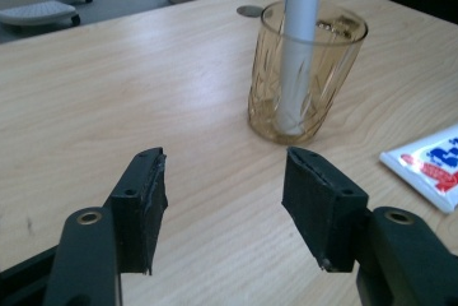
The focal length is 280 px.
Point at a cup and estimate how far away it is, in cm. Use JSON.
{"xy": [291, 96], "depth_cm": 22.2}
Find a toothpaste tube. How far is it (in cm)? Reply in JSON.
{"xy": [426, 162], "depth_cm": 22.2}
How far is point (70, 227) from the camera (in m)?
0.065
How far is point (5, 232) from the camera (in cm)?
19.7
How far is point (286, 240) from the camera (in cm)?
19.5
